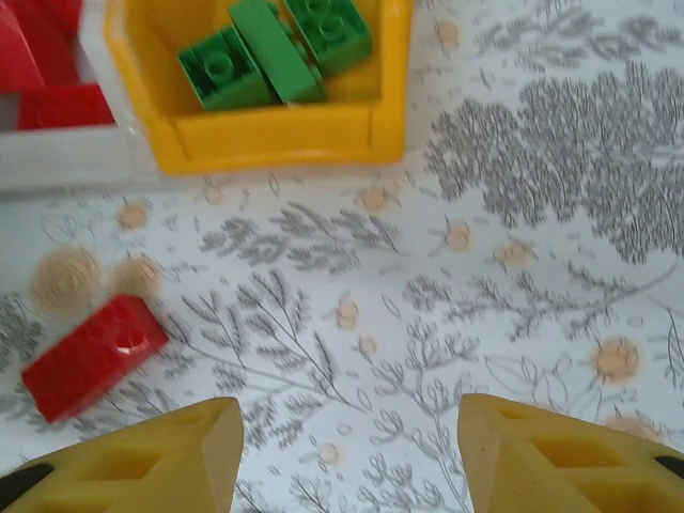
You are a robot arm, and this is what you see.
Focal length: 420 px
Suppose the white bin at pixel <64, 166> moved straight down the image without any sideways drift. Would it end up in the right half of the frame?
no
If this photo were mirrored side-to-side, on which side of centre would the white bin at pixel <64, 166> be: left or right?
right
